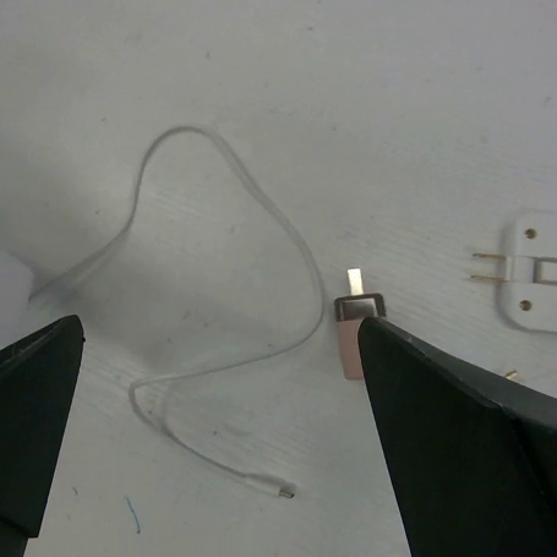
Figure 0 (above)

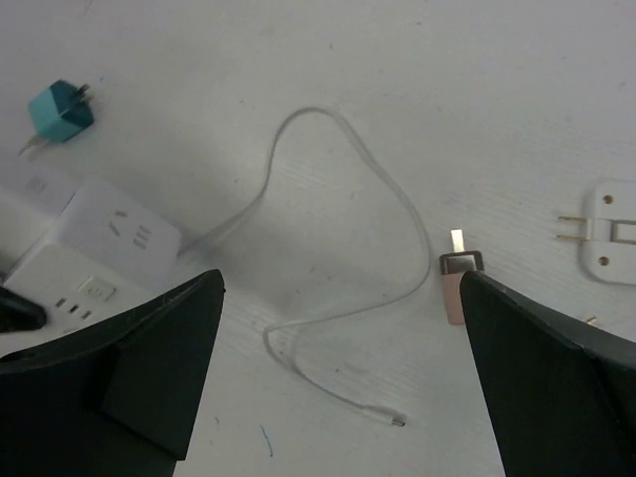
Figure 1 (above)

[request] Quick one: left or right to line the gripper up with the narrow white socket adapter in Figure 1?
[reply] right
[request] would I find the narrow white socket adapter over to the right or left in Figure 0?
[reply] right
